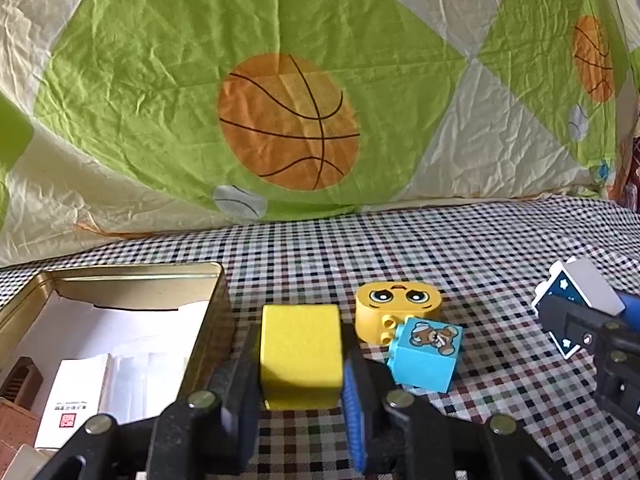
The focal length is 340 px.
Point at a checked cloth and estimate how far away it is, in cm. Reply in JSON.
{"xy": [477, 257], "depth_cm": 32.8}
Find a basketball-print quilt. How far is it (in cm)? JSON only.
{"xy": [287, 123], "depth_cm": 35.2}
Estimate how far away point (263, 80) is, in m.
0.328
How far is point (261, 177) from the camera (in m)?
0.378
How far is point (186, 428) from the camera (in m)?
0.064
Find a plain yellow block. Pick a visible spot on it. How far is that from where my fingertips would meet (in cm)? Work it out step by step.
Where the fingertips would meet: at (299, 336), depth ≈ 13.1 cm
Plain yellow block: at (301, 352), depth ≈ 9.7 cm
Ahead = object depth − fingertip depth = 9.7 − 13.1 = -3.4 cm
Right of the fingertips ≈ 0.1 cm
Down from the fingertips ≈ -0.4 cm
Total distance = √(ahead² + right² + down²) = √((-3.4)² + 0.1² + (-0.4)²) = 3.4 cm
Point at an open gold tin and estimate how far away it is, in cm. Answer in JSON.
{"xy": [215, 313], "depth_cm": 21.0}
